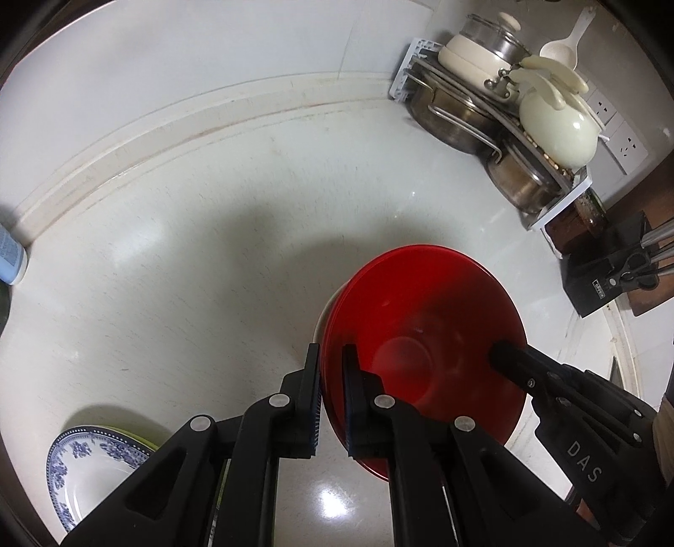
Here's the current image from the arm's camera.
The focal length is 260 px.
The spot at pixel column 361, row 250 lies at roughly ten inches from the camera.
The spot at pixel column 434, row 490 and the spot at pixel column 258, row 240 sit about nine inches from each other.
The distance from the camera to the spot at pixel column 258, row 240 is ten inches.
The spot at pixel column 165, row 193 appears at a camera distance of nine inches.
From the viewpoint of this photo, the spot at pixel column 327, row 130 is thirteen inches away.
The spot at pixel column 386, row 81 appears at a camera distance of fifteen inches.
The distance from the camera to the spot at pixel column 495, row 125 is thirteen inches.
